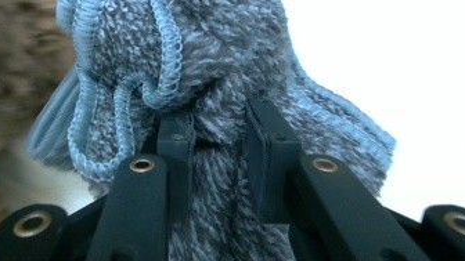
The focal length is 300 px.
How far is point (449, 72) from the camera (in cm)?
15.4
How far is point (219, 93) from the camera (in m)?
0.090
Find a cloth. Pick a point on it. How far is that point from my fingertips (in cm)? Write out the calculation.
Where the fingertips would meet: at (212, 115), depth ≈ 11.2 cm
Cloth: at (172, 13), depth ≈ 9.0 cm
Ahead = object depth − fingertip depth = 9.0 − 11.2 = -2.2 cm
Right of the fingertips ≈ -1.4 cm
Down from the fingertips ≈ -3.2 cm
Total distance = √(ahead² + right² + down²) = √((-2.2)² + (-1.4)² + (-3.2)²) = 4.1 cm
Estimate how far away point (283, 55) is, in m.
0.098
